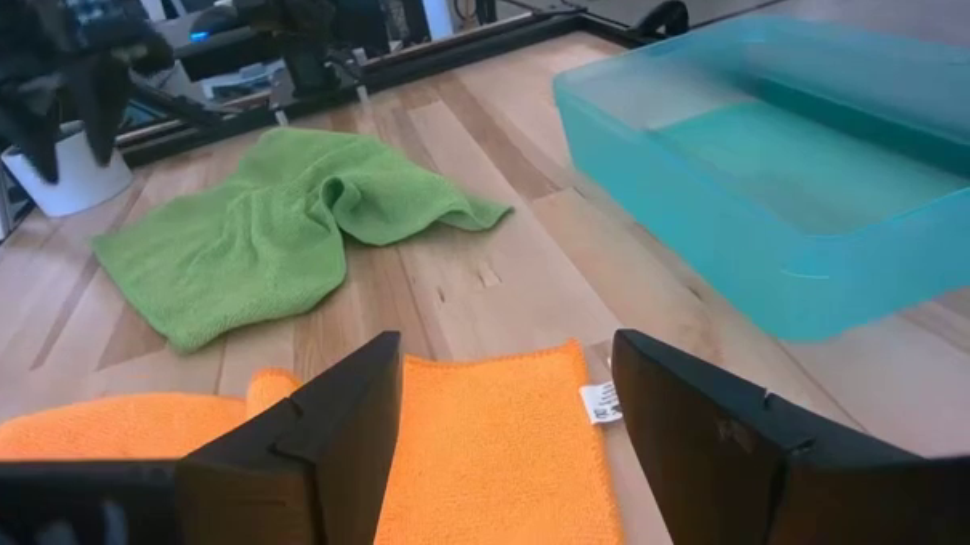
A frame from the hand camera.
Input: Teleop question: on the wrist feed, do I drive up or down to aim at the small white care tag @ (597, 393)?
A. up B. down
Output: B
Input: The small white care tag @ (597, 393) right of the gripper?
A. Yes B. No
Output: A
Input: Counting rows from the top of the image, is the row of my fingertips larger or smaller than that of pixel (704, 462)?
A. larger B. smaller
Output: B
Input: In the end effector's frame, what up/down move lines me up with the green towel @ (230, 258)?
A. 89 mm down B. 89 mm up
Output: A
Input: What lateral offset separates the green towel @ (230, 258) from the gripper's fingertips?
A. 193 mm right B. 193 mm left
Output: B
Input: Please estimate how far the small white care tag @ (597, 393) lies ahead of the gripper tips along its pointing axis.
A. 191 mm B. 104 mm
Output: B
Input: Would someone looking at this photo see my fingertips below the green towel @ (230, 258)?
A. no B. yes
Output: B
